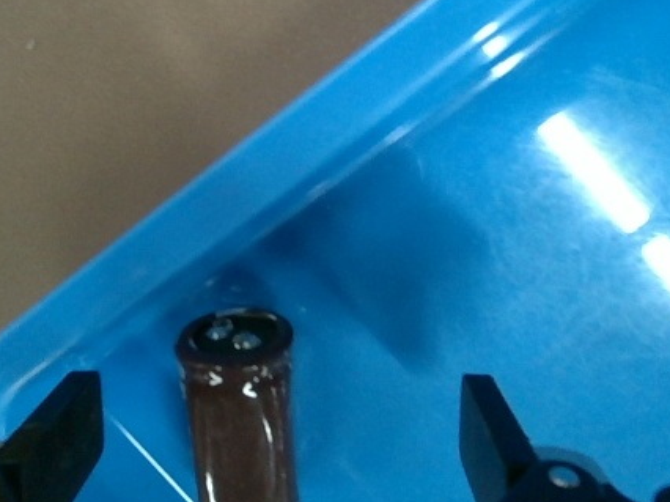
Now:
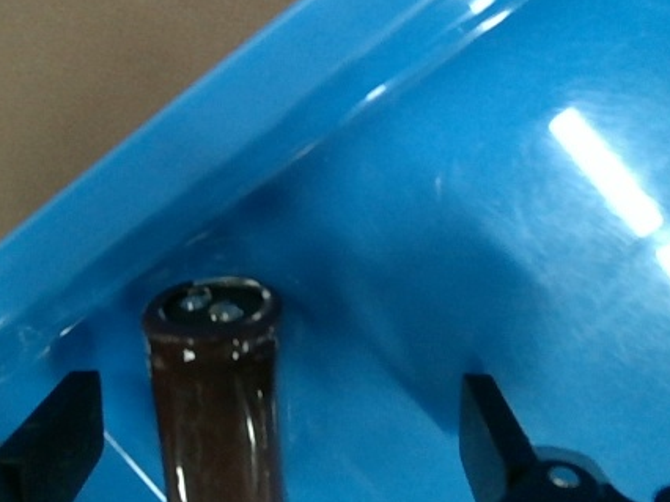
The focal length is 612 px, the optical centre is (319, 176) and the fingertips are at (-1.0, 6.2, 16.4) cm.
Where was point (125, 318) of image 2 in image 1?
[156, 345]
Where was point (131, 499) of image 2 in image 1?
out of view
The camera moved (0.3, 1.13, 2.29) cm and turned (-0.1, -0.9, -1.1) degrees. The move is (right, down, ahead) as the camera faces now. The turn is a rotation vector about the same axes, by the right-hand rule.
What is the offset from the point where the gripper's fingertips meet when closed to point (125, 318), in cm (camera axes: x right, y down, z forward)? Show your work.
Match in image 1: (156, 345)
Lens distortion: small
With the camera's turn undone = (156, 345) rotated by (0.1, 0.9, 1.1) degrees = (163, 340)
Shift in x = 163 - 125 = 38 px
Pixels from centre = 163 - 319 = -156 px
Depth = (focal length * move right - pixels from centre * move ahead) / shift = (612 * 0.3 - (-156) * 2.29) / 38 = (183.6 - (-357.24)) / 38 = 540.84 / 38 = 14.2 cm
Right of the camera = (x - centre x) * depth / focal length = (125 - 319) * 14.2 / 612 = -4.5 cm
Down from the camera = (y - centre y) * depth / focal length = (318 - 176) * 14.2 / 612 = 3.3 cm
From the fingertips = (right, down, depth) - fingertips = (-4.5, 3.3, 14.2) - (-1.0, 6.2, 16.4) = (-3.5, -2.9, -2.2) cm
Between the fingers? no
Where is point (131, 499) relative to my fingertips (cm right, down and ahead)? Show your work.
Match in image 1: out of view, so can't triangulate
Depth ~ 15.6 cm
Right of the camera = (x - centre x) * depth / focal length = (131 - 319) * 15.6 / 612 = -4.8 cm
Down from the camera = (y - centre y) * depth / focal length = (499 - 176) * 15.6 / 612 = 8.2 cm
From the fingertips = (right, down, depth) - fingertips = (-4.8, 8.2, 15.6) - (-1.0, 6.2, 16.4) = (-3.8, 2.0, -0.8) cm
Between the fingers? no
